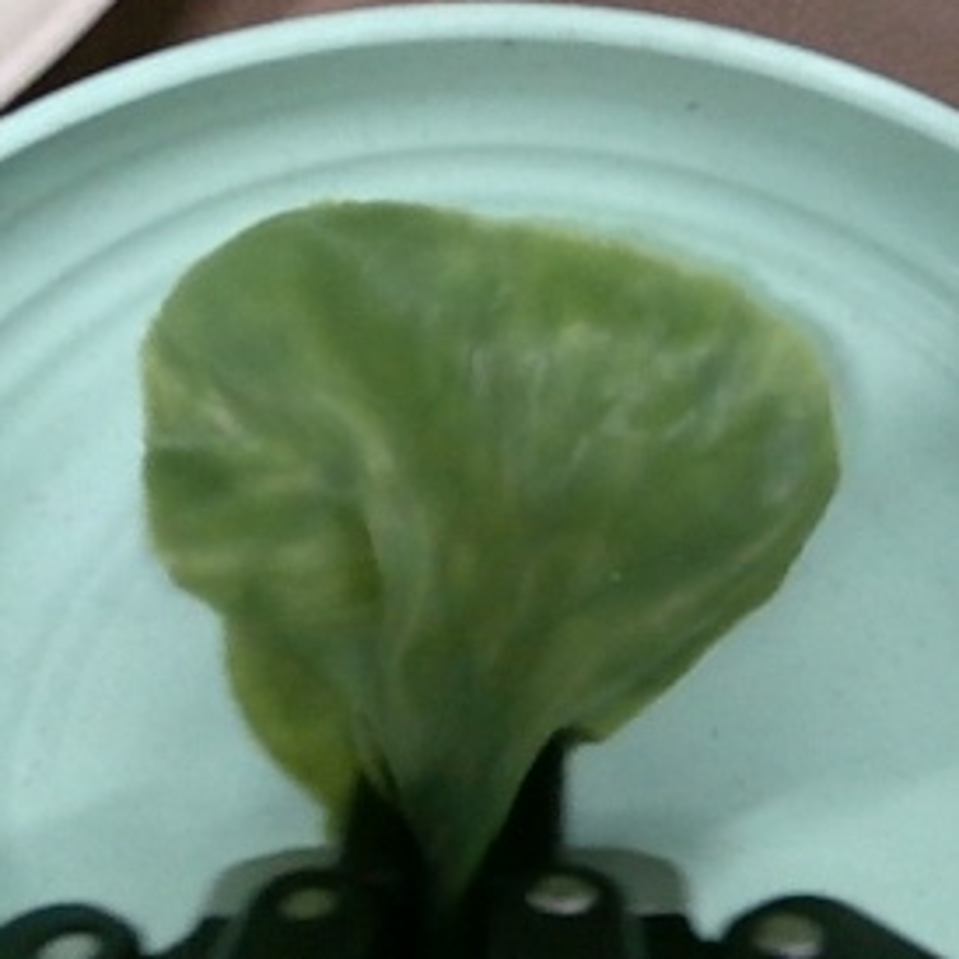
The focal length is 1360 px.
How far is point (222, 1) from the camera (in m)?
0.149
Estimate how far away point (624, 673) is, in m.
0.139
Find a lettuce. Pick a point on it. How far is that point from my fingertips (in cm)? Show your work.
Where the fingertips would meet: pixel (468, 782), depth: about 16.4 cm
Lettuce: pixel (484, 467), depth: about 13.5 cm
Forward = object depth - fingertip depth = 13.5 - 16.4 = -2.9 cm
Right of the fingertips: about 0.4 cm
Down from the fingertips: about -4.2 cm
Total distance = sqrt(forward^2 + right^2 + down^2) = sqrt((-2.9)^2 + 0.4^2 + (-4.2)^2) = 5.1 cm
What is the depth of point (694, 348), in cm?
13.9
